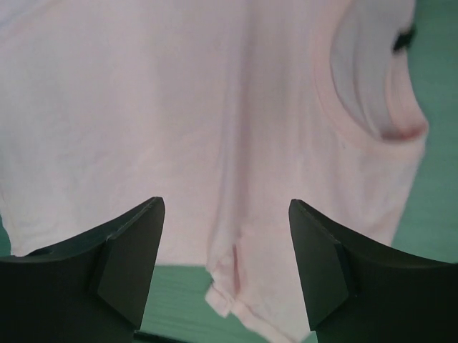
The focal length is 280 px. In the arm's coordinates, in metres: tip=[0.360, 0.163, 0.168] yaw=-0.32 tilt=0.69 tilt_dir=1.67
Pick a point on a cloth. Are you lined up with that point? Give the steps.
Cloth: pixel (234, 108)
Going straight down, the gripper lands at: (274, 153)
Error right in the image ~ -0.042 m
Error up in the image ~ 0.044 m
Image right, in the arm's axes = (cos(yaw), sin(yaw)) = (cos(-0.32), sin(-0.32)) = (0.949, -0.315)
Image up, in the arm's axes = (-sin(yaw), cos(yaw)) = (0.315, 0.949)
Move = error right * image right + error up * image up = -0.042 * (0.949, -0.315) + 0.044 * (0.315, 0.949) = (-0.026, 0.055) m
New position = tip + move = (0.360, 0.163) + (-0.026, 0.055) = (0.334, 0.218) m
Distance to move = sqrt((-0.026)**2 + 0.055**2) = 0.061 m
Lined up (within 0.02 m)? 0.061 >= 0.02, so no
